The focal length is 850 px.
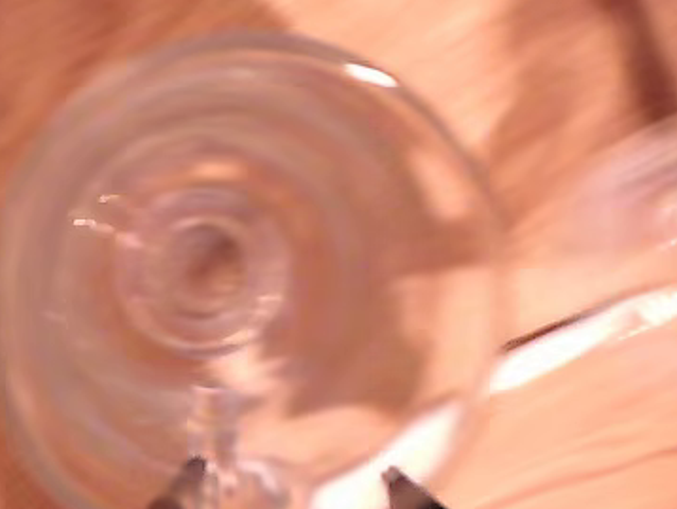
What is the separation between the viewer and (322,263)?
21.6cm

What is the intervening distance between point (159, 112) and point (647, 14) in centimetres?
12.7

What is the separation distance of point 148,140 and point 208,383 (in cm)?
6.2

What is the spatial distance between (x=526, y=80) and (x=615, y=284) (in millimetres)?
58

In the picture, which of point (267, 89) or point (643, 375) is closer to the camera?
point (267, 89)

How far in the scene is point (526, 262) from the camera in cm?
22.7

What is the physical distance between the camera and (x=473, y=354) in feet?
0.739

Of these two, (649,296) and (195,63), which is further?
(649,296)

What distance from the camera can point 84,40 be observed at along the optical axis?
202 millimetres

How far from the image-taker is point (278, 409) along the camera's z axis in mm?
216

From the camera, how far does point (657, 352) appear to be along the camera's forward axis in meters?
0.236

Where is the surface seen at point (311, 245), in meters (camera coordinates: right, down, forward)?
(-0.007, -0.002, 0.215)

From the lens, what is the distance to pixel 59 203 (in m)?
0.202

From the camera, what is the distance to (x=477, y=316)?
0.225 metres

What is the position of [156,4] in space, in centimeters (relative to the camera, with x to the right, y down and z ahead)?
(-4.3, -5.9, 20.5)

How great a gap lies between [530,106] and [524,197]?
0.023m
